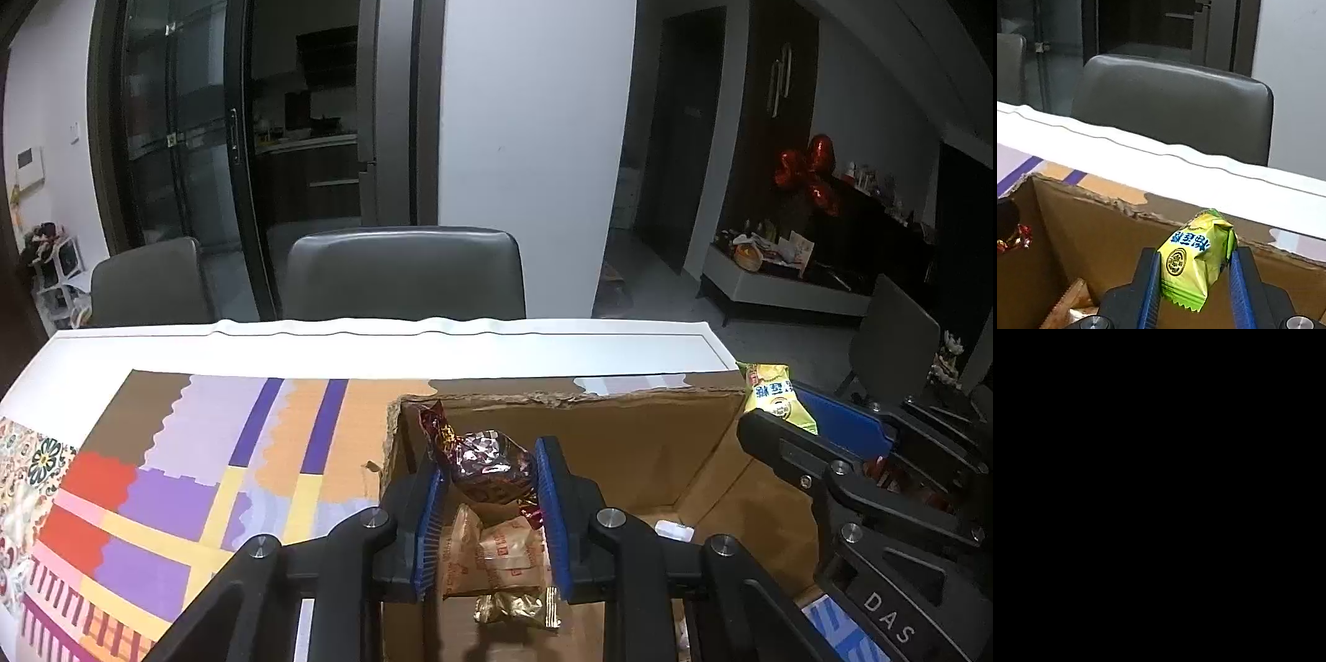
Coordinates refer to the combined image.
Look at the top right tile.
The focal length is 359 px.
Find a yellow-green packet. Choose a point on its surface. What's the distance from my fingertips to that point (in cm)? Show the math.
Where the fingertips would meet: pixel (1197, 260), depth ~ 12.9 cm
Yellow-green packet: pixel (1197, 261), depth ~ 10.4 cm
Forward = object depth - fingertip depth = 10.4 - 12.9 = -2.5 cm
Right of the fingertips ~ 0.0 cm
Down from the fingertips ~ -0.7 cm
Total distance = sqrt(forward**2 + right**2 + down**2) = sqrt((-2.5)**2 + 0.0**2 + (-0.7)**2) = 2.6 cm
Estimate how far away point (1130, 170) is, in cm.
51.8
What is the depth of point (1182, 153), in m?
0.560
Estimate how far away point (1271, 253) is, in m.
0.198
